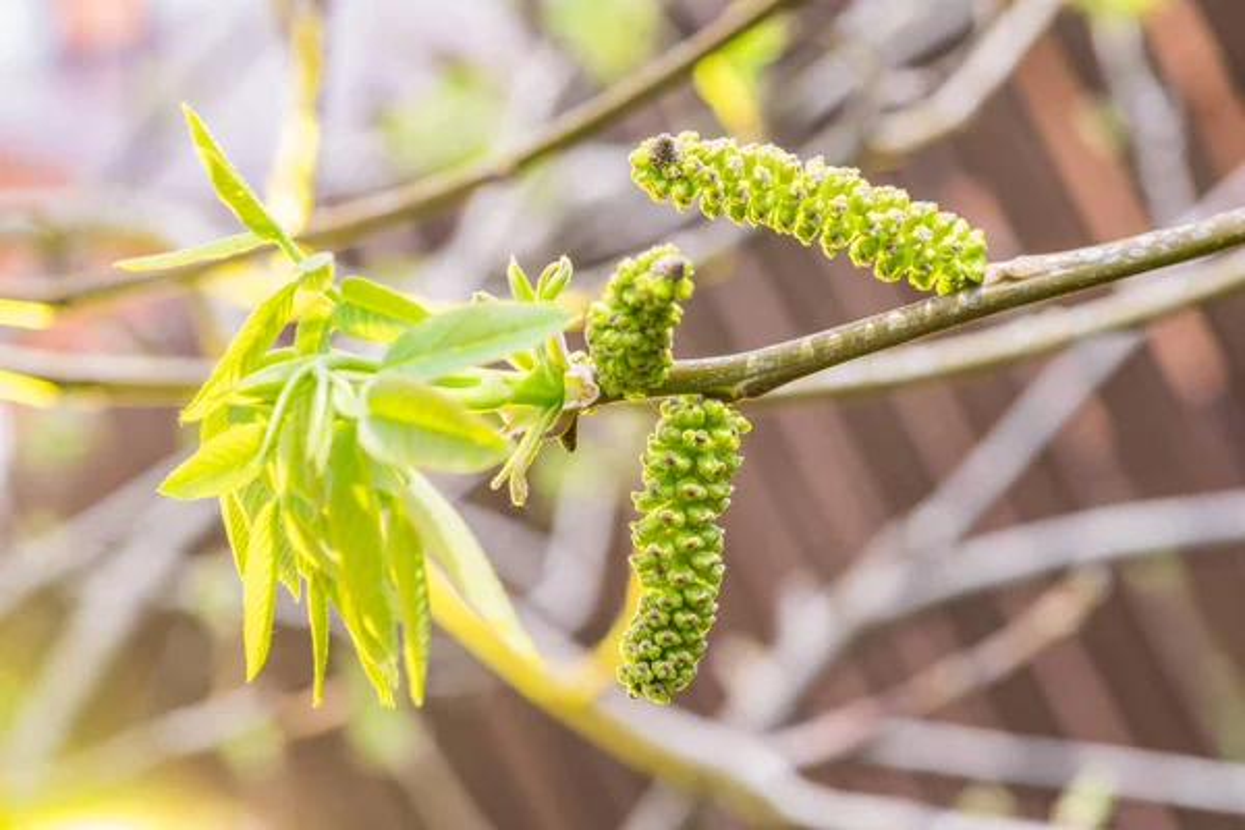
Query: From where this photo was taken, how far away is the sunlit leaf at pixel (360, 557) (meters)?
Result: 0.229 m
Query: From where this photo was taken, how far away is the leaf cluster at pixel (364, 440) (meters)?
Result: 0.220 m
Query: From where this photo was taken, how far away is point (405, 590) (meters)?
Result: 0.233 m
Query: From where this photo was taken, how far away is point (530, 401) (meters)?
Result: 0.241 m
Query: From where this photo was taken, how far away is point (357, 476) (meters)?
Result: 0.232 m
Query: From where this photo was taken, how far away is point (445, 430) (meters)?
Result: 0.219 m
